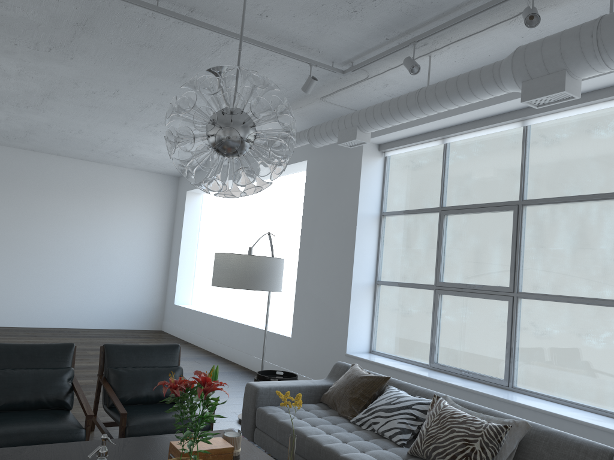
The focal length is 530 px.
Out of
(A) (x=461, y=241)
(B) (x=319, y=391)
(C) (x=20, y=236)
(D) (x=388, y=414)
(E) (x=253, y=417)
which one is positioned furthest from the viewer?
(A) (x=461, y=241)

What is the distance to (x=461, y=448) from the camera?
9.05 feet

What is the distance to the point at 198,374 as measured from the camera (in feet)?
7.25

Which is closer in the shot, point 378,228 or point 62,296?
point 378,228

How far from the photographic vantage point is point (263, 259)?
3102 millimetres

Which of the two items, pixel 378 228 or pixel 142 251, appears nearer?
pixel 378 228

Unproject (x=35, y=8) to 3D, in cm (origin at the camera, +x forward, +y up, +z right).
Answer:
(406, 170, -207)

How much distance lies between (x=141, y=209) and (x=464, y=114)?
780cm

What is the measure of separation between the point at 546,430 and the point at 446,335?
1297 centimetres

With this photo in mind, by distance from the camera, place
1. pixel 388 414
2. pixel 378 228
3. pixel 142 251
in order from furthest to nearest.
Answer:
pixel 142 251, pixel 378 228, pixel 388 414

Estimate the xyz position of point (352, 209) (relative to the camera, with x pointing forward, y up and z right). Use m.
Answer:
(5.92, 0.22, 0.51)

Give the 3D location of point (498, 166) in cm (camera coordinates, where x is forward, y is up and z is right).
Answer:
(1760, 211, 634)

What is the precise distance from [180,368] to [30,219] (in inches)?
270

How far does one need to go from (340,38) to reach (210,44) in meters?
1.12

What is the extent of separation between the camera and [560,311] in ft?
55.8

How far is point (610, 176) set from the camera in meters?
18.2

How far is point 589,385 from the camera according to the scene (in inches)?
664

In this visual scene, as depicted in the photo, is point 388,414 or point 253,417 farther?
point 253,417

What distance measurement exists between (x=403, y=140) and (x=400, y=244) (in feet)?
30.5

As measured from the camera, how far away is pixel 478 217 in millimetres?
16891

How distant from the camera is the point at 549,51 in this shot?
3181 millimetres

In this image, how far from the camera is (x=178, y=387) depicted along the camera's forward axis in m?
2.24

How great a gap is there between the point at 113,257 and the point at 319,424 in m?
8.04
